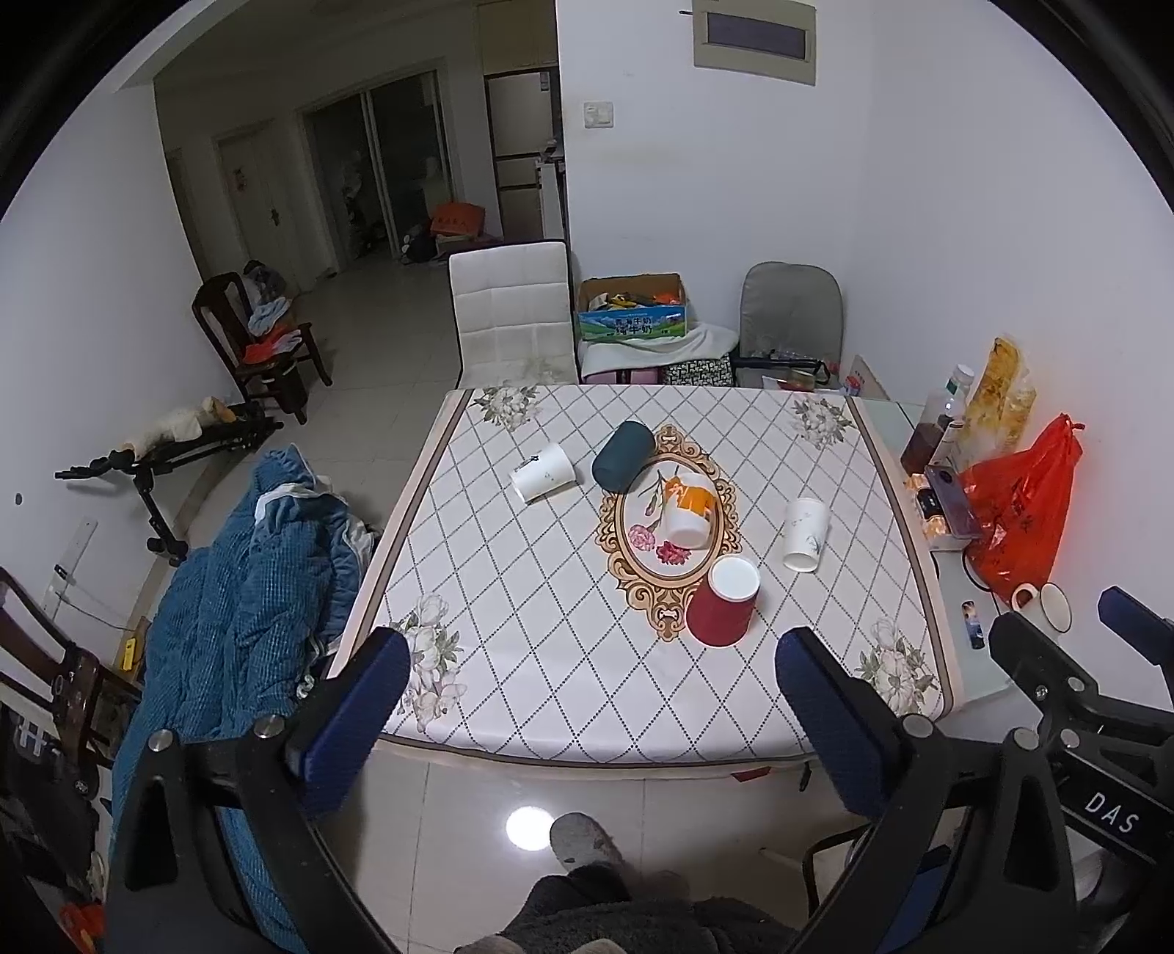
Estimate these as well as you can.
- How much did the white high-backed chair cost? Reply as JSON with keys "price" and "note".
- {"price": null, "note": "can't tell the price from a photo"}
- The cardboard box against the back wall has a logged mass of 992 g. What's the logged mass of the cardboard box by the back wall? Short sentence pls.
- The cardboard box's logged mass is 992 g.
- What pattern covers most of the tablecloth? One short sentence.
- It has a diamond lattice of dark dotted lines on a white background.
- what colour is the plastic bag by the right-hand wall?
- bright red
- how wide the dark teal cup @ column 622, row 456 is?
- roughly 7.2 centimeters
